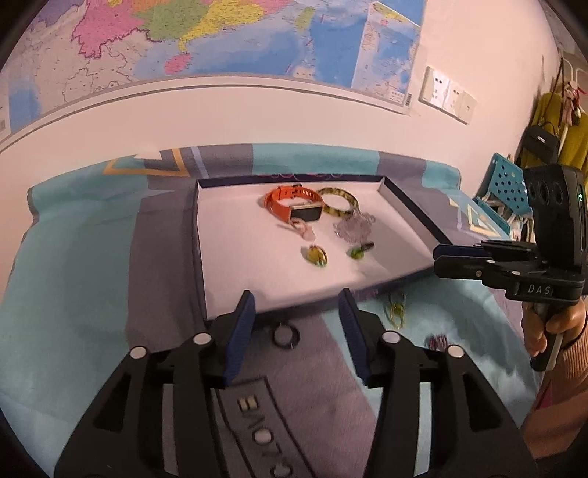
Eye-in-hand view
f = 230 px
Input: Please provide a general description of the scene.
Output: A shallow container holding bangles and small charm-like items rests on a striped cloth, with a few more small items lying outside it. A map hangs on the wall behind, and black gripper fingers reach in from the bottom of the view. At the right, a person's hand holds a black device.
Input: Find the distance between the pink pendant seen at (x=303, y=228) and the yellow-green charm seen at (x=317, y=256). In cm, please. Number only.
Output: 4.3
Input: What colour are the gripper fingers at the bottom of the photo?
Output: The gripper fingers are black.
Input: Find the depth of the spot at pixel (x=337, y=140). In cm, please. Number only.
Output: 38.1
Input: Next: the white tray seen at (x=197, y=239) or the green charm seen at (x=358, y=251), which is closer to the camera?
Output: white tray
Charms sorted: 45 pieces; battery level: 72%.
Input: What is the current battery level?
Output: The battery level is 72%.
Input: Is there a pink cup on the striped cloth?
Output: No, there is no pink cup on the cloth.
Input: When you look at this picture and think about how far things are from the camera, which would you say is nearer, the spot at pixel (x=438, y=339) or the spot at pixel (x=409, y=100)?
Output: spot at pixel (x=438, y=339)
